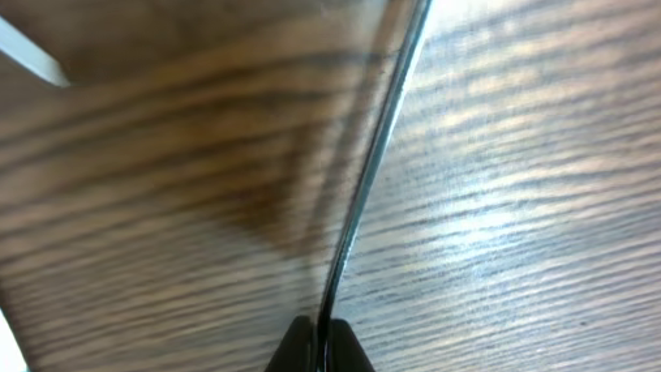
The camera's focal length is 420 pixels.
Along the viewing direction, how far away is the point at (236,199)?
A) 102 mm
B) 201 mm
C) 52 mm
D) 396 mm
A
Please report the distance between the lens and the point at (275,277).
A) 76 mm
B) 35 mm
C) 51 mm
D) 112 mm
D
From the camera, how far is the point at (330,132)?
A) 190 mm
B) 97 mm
B
